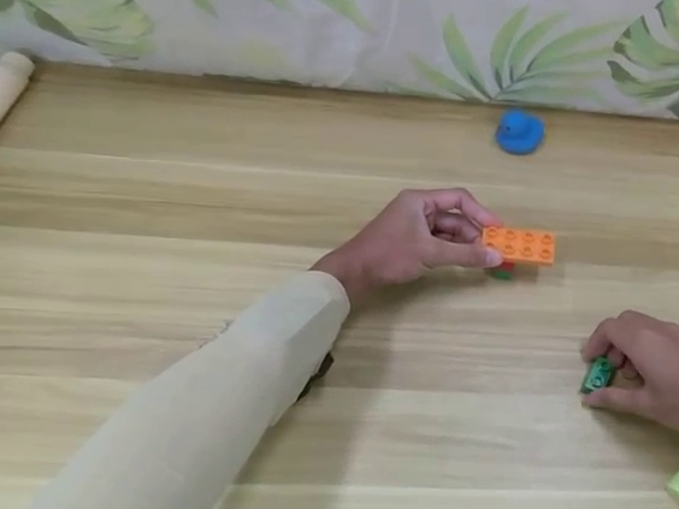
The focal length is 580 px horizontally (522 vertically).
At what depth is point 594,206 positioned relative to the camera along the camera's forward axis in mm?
544

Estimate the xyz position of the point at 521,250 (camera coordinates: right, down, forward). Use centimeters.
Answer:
(14.9, -0.4, 47.5)

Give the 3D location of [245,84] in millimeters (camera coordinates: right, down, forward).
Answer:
(-93, -199, 682)

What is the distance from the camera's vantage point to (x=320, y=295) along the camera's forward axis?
1.344 feet

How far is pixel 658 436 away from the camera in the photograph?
1.379 ft

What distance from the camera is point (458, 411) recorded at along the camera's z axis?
45.4 centimetres

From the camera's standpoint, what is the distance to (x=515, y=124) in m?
0.565

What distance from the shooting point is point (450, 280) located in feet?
1.727

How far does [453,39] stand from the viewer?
1.767 feet

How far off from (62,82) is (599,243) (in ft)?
1.868

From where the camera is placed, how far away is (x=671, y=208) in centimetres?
52.9

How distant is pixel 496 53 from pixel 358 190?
19.6 centimetres

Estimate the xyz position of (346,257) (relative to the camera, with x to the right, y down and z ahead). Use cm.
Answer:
(0.6, 0.2, 46.1)

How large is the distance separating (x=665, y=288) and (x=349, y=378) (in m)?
0.298

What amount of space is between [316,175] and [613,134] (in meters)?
0.320

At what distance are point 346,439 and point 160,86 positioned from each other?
1.500ft

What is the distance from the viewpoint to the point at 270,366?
0.367 meters
